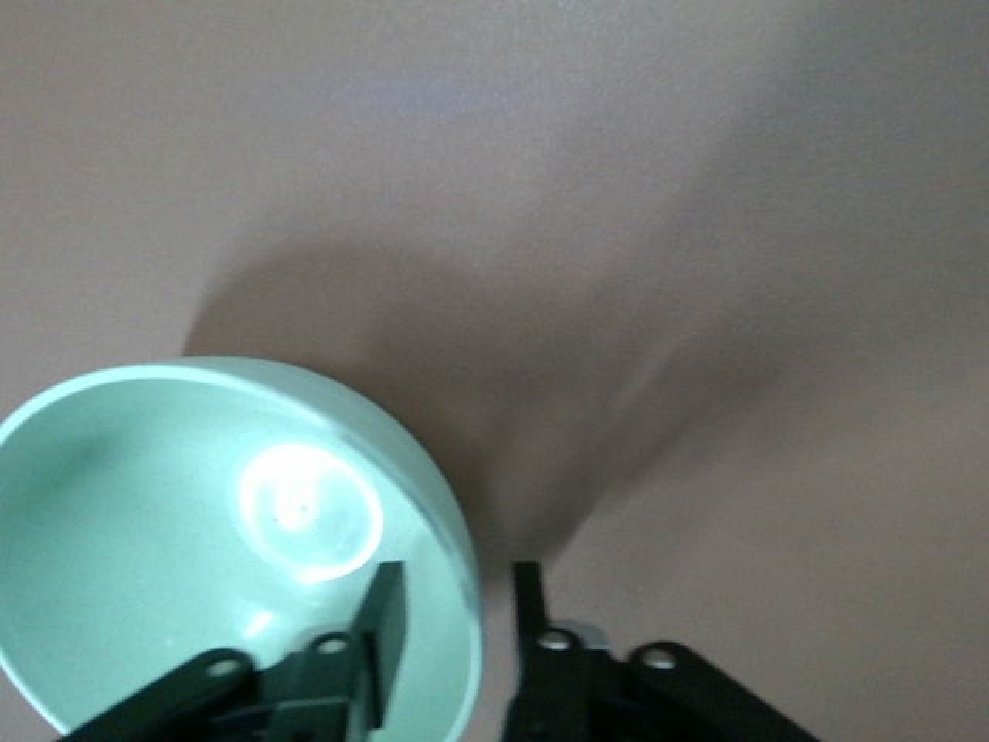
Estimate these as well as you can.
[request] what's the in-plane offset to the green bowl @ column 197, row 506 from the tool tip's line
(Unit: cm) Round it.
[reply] Slide 8 cm to the left and 2 cm up.
